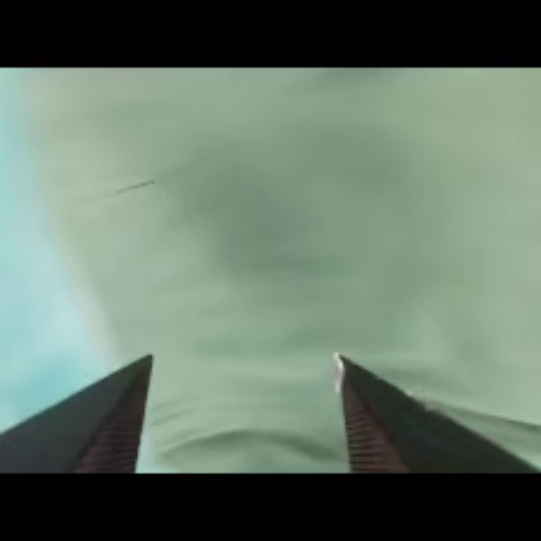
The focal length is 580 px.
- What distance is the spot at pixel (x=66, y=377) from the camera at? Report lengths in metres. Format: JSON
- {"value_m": 0.337}
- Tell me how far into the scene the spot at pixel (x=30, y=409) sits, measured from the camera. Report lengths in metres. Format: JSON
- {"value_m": 0.341}
